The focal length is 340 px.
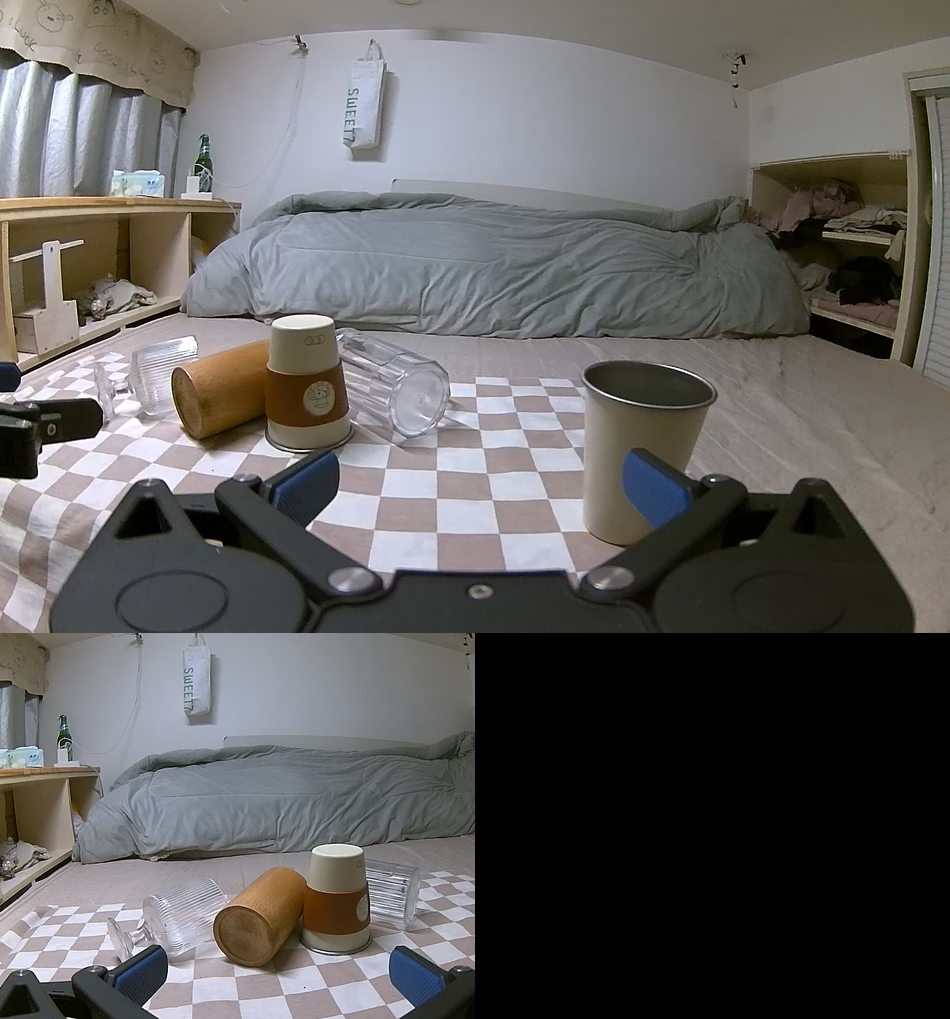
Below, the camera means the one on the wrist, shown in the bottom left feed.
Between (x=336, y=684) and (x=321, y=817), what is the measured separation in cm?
71.9

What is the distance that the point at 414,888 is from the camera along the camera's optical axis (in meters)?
0.340

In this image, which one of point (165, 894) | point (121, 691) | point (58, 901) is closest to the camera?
point (165, 894)

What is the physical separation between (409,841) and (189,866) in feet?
2.425

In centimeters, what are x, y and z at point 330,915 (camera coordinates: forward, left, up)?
(31.2, -9.0, -8.7)

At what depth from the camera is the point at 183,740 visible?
54.72 inches

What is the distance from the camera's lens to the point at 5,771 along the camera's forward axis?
67.1cm

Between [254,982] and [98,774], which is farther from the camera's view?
[98,774]

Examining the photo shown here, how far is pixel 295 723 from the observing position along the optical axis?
141.0 cm

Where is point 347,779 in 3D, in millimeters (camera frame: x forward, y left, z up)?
(1206, -407, 180)

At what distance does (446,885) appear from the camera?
0.448 meters

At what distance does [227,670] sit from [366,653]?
0.659 meters

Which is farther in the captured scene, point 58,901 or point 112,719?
point 112,719

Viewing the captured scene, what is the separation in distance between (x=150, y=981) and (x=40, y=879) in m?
0.895

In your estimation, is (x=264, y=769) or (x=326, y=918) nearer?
(x=326, y=918)

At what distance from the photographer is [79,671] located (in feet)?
4.282

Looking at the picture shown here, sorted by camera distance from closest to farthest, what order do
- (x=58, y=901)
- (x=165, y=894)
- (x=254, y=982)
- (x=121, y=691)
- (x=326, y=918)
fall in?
(x=254, y=982) < (x=326, y=918) < (x=165, y=894) < (x=58, y=901) < (x=121, y=691)

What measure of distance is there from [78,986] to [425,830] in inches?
48.21

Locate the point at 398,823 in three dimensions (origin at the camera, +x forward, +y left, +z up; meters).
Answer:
(1.083, -0.558, 0.020)

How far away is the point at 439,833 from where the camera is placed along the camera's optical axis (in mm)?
1071

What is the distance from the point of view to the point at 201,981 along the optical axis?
0.938 feet

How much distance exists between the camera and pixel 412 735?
1.443 meters

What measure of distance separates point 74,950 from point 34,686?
4.506 ft
